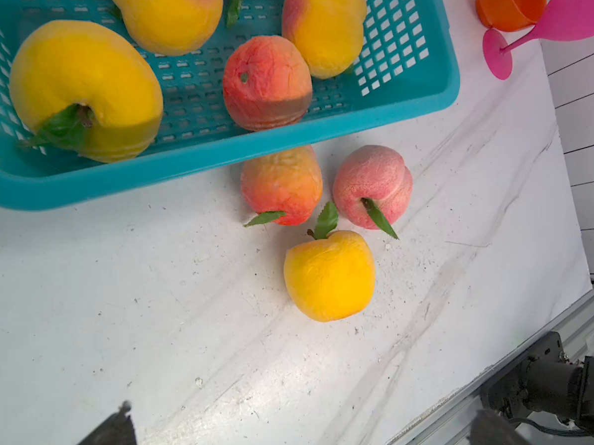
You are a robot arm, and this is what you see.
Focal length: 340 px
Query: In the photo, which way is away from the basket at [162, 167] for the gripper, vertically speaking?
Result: Down
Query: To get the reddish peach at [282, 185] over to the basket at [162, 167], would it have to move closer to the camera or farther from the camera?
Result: Closer
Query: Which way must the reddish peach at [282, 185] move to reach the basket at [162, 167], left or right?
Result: Left
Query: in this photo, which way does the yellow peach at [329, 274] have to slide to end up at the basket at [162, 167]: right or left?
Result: Left
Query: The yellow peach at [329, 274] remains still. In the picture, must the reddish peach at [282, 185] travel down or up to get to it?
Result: Down
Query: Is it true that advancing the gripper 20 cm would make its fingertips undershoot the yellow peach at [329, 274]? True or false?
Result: False
